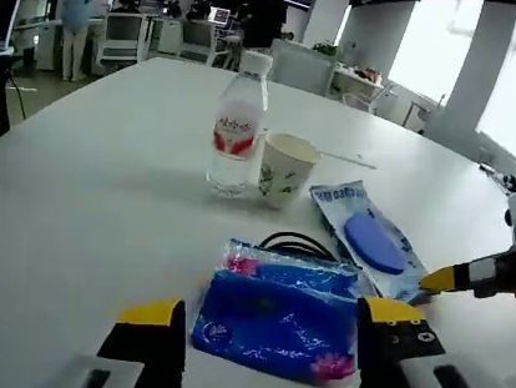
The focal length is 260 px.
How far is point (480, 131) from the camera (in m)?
2.10
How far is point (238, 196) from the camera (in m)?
0.34
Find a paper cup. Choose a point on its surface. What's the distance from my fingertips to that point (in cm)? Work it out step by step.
Where the fingertips would meet: pixel (266, 287), depth ≈ 12.4 cm
Paper cup: pixel (289, 162), depth ≈ 29.9 cm
Ahead = object depth − fingertip depth = 29.9 − 12.4 = 17.5 cm
Right of the fingertips ≈ 2.4 cm
Down from the fingertips ≈ -7.6 cm
Distance = √(ahead² + right² + down²) = √(17.5² + 2.4² + (-7.6)²) = 19.2 cm
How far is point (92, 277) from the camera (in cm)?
18.1
